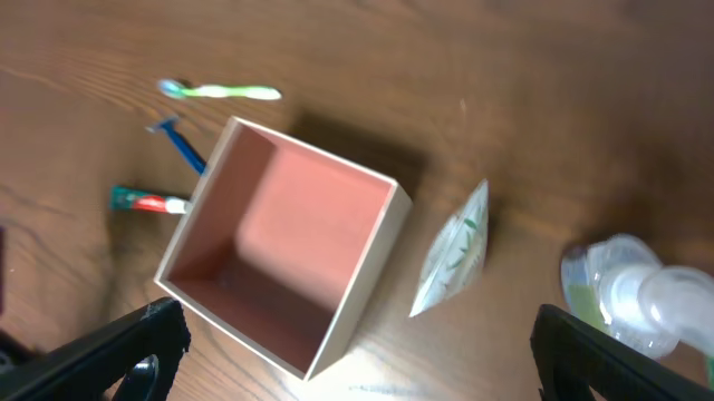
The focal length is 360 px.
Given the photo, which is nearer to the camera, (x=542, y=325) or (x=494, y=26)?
(x=542, y=325)

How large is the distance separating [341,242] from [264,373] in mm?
174

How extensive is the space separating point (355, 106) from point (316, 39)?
116 millimetres

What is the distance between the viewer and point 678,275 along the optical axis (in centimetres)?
18.7

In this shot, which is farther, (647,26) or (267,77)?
(267,77)

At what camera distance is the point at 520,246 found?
35.8cm

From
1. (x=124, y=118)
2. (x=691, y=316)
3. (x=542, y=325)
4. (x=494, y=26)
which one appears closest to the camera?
(x=542, y=325)

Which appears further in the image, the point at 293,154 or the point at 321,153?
the point at 293,154

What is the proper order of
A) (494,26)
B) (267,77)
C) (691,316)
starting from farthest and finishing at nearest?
(267,77), (494,26), (691,316)

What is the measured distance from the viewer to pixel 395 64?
1.432 feet

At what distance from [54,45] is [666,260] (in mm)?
937

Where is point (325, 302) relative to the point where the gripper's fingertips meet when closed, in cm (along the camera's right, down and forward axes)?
(-3.2, 8.1, 31.0)

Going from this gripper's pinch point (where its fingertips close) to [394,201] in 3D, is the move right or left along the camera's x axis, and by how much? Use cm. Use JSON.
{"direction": "right", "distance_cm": 3.7}

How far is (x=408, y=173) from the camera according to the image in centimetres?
40.6

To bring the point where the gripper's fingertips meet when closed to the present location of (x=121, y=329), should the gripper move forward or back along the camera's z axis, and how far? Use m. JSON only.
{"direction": "back", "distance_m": 0.019}

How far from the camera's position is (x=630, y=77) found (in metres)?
0.36

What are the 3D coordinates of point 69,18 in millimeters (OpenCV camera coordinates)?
(-508, -324, 642)

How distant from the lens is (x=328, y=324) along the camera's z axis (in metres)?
0.40

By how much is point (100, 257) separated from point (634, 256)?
2.020 feet

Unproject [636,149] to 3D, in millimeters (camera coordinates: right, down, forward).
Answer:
(271, -47, 344)

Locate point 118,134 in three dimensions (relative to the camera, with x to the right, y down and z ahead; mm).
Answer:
(-361, -99, 552)

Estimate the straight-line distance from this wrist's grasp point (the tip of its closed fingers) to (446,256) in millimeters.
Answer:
104

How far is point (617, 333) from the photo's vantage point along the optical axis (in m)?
0.24

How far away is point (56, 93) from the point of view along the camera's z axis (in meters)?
0.61

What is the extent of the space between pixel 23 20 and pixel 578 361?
3.210 ft

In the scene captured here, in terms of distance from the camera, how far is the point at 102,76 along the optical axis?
589 mm

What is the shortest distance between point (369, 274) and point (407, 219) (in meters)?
0.08
